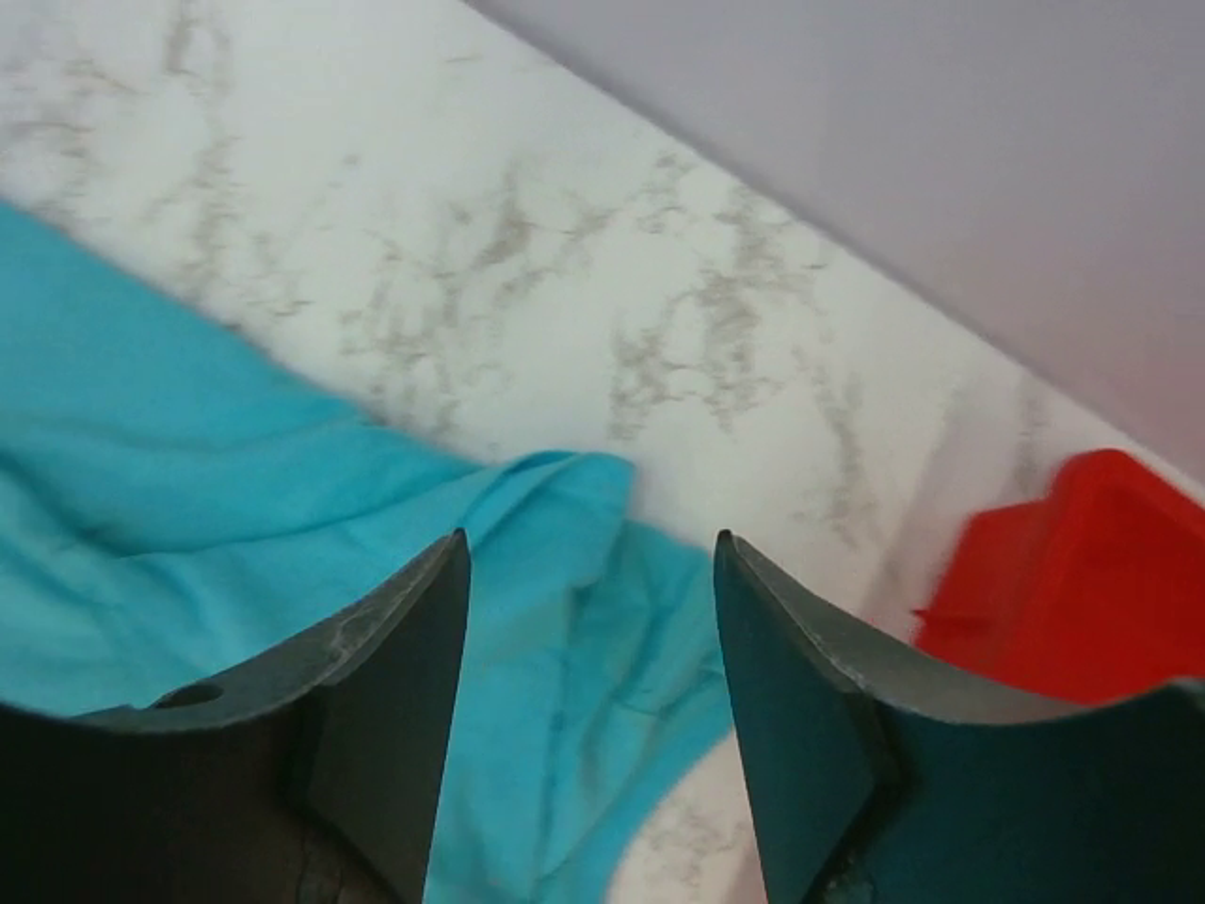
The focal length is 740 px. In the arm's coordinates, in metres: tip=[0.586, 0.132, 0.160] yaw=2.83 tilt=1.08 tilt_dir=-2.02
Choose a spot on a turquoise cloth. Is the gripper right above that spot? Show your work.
Turquoise cloth: pixel (198, 503)
Going straight down, the gripper lands at: (508, 577)
Gap right in the picture ~ -0.109 m
Gap up in the picture ~ 0.027 m
Picture right, in the arm's axes = (cos(yaw), sin(yaw)) = (cos(2.83), sin(2.83)) = (-0.952, 0.307)
Picture up, in the arm's axes = (-sin(yaw), cos(yaw)) = (-0.307, -0.952)
Move = gap right * picture right + gap up * picture up = -0.109 * (-0.952, 0.307) + 0.027 * (-0.307, -0.952) = (0.095, -0.059) m
New position = tip + move = (0.586, 0.132) + (0.095, -0.059) = (0.681, 0.073) m
Length of the move = sqrt(0.095**2 + (-0.059)**2) = 0.112 m
Lined up (within 0.02 m)? 0.112 >= 0.02, so no
